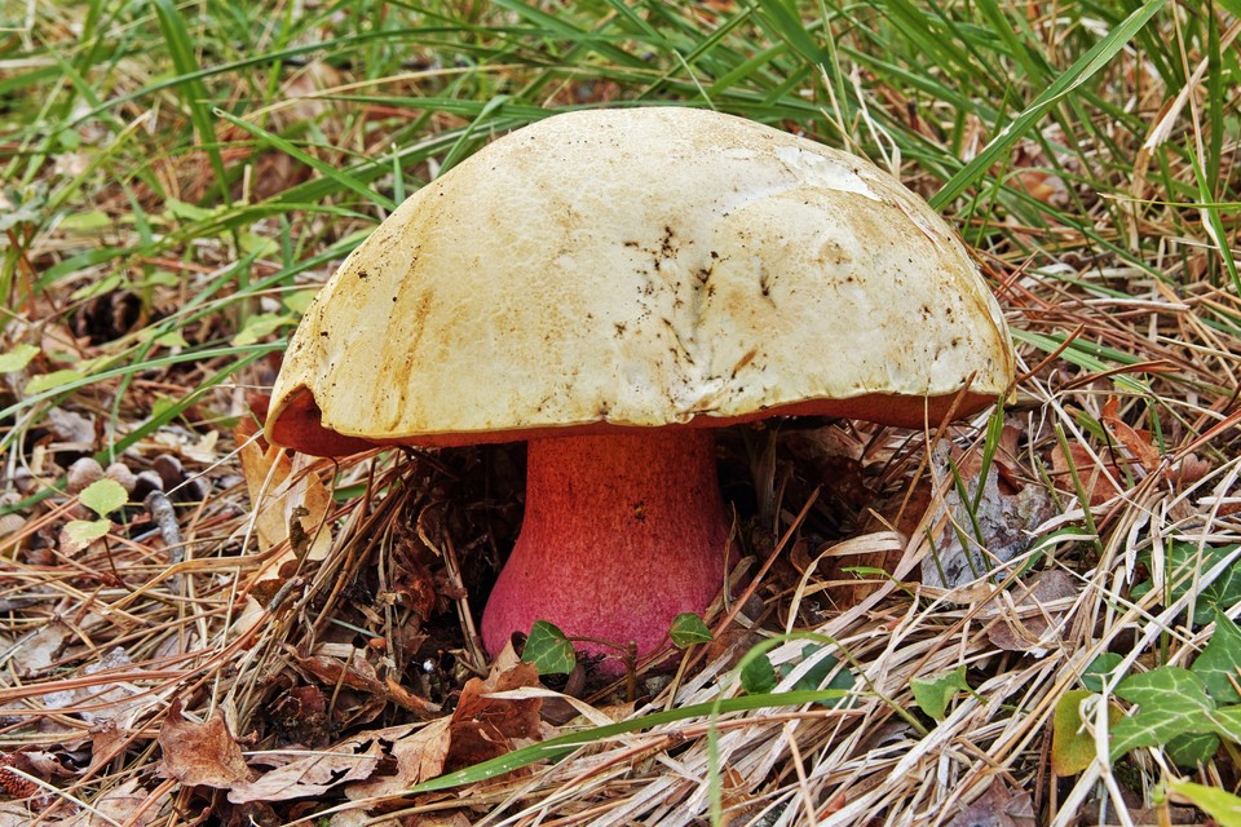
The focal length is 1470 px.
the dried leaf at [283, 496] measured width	0.9 in
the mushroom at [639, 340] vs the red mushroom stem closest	the mushroom
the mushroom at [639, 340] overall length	5.9 in
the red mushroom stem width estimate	2.2 in
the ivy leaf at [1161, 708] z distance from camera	11.2 in
